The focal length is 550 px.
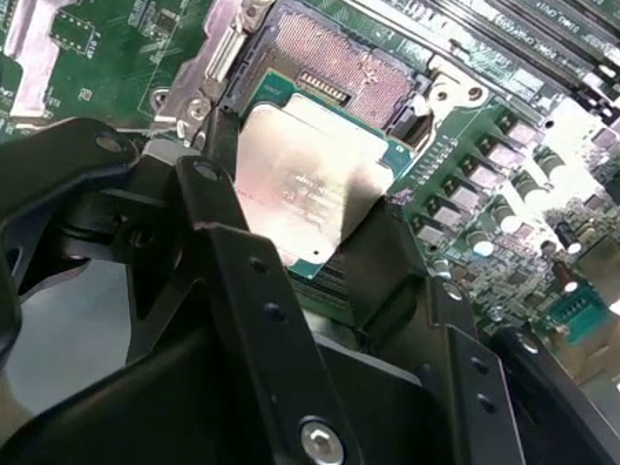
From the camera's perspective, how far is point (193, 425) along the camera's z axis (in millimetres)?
64

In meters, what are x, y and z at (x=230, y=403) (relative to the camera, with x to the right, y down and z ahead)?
(-0.010, 0.022, 0.069)

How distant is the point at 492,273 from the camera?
24.7 centimetres

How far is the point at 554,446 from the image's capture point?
102 mm

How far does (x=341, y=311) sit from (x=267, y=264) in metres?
0.17

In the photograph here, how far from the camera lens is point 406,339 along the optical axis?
11.4cm

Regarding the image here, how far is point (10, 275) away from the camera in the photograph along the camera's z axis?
65 mm

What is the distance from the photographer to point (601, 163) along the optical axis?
215 millimetres

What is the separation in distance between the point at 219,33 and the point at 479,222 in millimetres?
128

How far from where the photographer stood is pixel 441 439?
8.0 centimetres

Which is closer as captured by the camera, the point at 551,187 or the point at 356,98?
the point at 356,98

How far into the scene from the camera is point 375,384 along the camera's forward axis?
8.8 cm

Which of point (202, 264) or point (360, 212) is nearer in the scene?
point (202, 264)

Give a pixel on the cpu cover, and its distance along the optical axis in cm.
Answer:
(39, 4), 11.8 cm

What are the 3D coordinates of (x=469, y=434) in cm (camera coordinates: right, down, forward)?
(2.2, 2.8, 7.9)

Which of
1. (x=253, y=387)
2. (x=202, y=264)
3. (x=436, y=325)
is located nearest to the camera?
(x=253, y=387)

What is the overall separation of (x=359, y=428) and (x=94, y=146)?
0.07 meters

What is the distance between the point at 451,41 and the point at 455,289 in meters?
0.10
